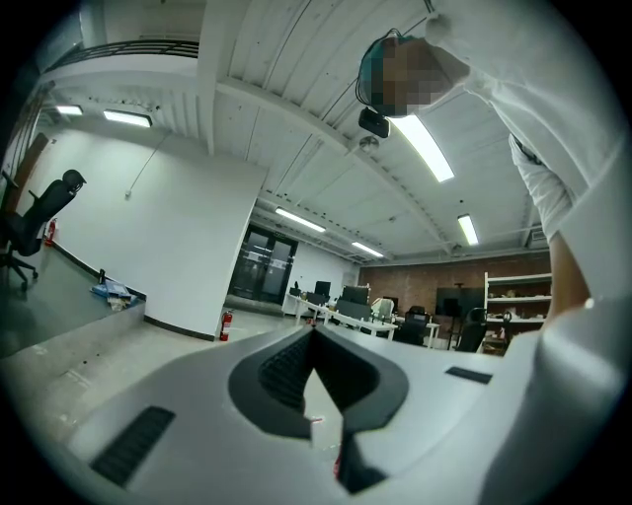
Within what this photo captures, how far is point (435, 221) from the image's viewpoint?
100.92 inches

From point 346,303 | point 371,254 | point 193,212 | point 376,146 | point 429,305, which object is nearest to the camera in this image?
point 376,146

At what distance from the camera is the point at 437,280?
11.760ft

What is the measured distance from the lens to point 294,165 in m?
2.154

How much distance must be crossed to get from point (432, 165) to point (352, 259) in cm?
446.2

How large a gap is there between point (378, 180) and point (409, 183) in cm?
59.4

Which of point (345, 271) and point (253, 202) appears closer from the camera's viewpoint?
point (253, 202)

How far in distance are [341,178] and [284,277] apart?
11.148 ft

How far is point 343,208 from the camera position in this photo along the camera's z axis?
309.1 cm

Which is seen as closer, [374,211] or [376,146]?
[376,146]

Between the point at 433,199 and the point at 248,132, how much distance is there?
3.031m

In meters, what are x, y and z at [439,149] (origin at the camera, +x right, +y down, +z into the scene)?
(1.120, -0.942, 0.949)

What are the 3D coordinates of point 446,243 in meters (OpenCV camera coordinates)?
(3.311, -0.259, 3.060)

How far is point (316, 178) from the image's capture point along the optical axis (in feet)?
7.734

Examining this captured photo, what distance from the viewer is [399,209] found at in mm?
2616

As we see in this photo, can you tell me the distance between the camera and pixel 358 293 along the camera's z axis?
7.914 feet

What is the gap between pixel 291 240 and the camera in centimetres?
484.9

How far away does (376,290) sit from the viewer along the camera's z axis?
5.165 m

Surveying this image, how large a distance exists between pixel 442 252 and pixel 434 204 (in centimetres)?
237.6

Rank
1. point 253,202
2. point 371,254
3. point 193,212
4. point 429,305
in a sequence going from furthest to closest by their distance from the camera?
1. point 371,254
2. point 429,305
3. point 253,202
4. point 193,212

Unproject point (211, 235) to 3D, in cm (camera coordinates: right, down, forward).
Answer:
(-144.2, -25.2, 182.1)

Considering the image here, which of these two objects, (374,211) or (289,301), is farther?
(289,301)

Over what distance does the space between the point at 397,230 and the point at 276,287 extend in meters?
3.759
